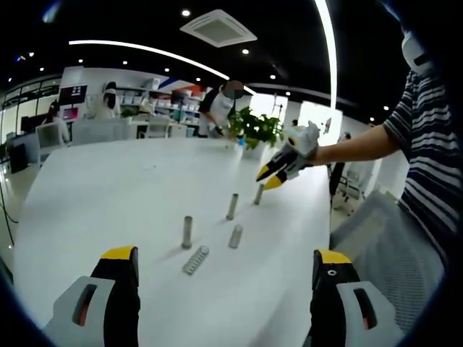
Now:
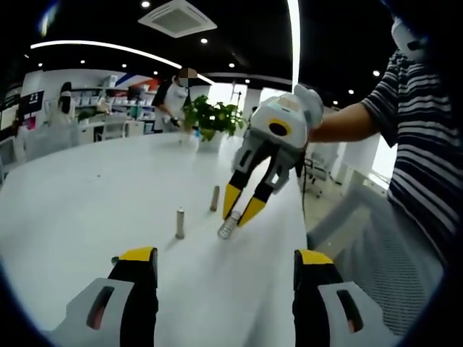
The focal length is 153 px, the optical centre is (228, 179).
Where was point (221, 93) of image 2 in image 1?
[263, 105]
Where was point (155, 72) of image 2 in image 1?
[198, 79]
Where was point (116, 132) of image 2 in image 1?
[159, 132]
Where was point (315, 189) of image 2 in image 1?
[347, 207]
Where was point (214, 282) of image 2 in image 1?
[253, 254]
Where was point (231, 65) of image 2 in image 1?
[273, 77]
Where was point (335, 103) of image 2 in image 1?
[371, 119]
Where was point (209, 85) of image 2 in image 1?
[251, 95]
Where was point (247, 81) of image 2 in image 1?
[288, 93]
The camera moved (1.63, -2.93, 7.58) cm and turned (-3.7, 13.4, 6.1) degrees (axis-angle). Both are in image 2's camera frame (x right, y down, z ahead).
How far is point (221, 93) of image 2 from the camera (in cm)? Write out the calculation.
Same point in image 1: (263, 105)
Lens distortion: too large to triangulate
Depth ≈ 472.5 cm
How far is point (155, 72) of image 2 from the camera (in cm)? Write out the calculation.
Same point in image 1: (198, 79)
Lens distortion: too large to triangulate
Depth ≈ 397.9 cm
